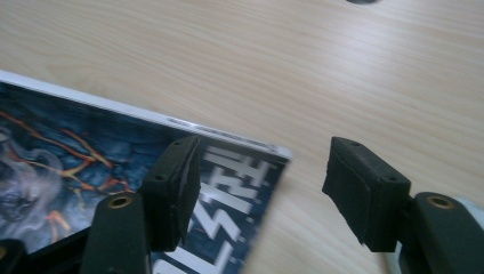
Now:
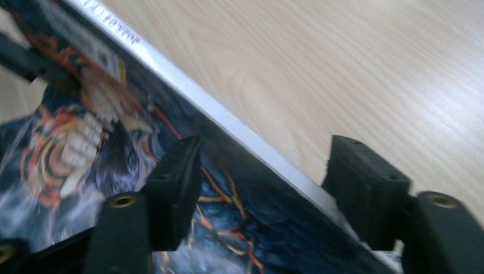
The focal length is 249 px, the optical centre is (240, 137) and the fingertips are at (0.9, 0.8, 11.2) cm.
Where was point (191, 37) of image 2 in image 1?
[49, 70]
